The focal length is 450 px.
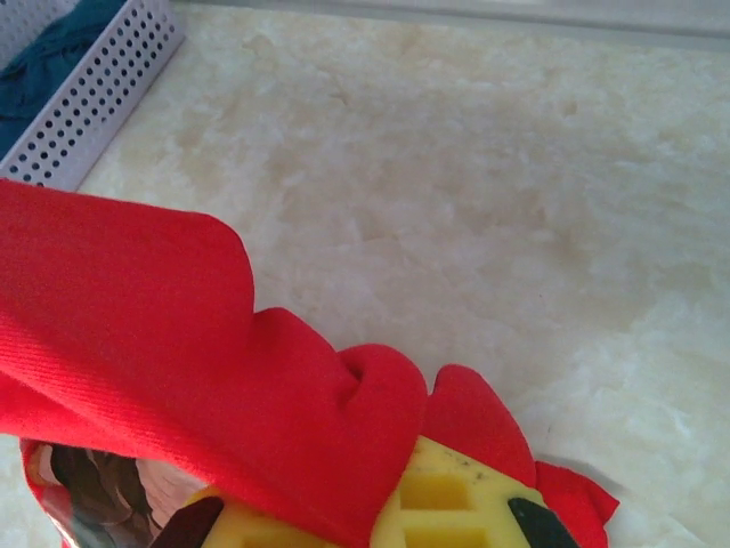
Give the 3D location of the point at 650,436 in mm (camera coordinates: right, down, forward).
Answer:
(188, 104, 293)

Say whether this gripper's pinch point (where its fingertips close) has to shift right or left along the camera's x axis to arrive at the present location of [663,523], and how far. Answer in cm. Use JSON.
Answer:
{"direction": "right", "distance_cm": 18.4}

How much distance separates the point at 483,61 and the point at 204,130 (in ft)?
1.011

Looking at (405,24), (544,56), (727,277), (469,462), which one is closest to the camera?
(469,462)

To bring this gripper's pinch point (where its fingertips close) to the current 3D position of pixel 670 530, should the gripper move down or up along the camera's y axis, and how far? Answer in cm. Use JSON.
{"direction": "down", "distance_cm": 11.9}

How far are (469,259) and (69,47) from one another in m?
0.535

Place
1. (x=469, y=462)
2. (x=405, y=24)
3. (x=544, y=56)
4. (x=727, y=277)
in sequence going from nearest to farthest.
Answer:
1. (x=469, y=462)
2. (x=727, y=277)
3. (x=544, y=56)
4. (x=405, y=24)

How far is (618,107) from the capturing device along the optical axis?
0.390 metres

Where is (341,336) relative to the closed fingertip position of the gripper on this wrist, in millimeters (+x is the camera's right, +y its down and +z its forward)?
(-20, 12, 279)

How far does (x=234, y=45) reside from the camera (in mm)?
548

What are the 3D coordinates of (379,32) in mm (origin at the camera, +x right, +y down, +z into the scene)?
(16, -274, 496)

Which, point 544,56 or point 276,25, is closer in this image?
point 544,56

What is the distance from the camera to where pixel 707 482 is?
0.910ft

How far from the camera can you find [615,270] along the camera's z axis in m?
0.339

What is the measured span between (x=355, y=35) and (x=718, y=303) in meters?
0.434

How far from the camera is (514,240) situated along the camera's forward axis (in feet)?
1.205

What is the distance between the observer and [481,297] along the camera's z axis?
356mm

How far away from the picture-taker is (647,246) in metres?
0.340

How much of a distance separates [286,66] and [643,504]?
52.1 cm

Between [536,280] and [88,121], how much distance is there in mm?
501

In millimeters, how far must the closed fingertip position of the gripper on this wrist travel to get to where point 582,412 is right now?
268

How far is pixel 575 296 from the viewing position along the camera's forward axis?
33.9 centimetres

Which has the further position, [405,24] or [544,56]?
[405,24]

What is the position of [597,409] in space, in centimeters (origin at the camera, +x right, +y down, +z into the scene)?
(16.0, 9.0, 30.7)

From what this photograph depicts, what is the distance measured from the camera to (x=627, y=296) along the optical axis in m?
0.330

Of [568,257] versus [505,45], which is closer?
[568,257]

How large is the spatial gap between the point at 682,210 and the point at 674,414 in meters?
0.156
